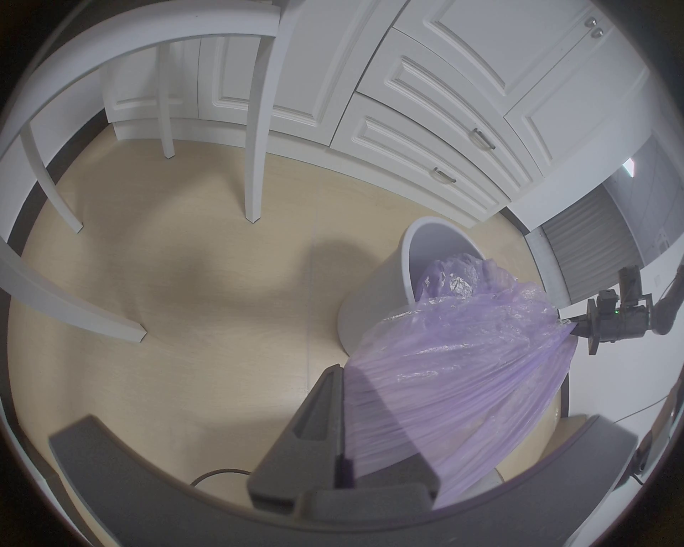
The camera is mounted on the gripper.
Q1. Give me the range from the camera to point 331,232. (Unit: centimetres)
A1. 46.9 centimetres

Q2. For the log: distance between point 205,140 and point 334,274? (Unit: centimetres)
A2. 59.2 centimetres

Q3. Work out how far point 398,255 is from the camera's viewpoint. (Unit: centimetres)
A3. 19.1 centimetres

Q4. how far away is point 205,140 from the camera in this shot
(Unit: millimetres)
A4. 417 millimetres

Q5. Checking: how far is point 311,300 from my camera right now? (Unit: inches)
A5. 14.9 inches

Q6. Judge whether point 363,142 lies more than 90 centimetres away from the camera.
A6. nope

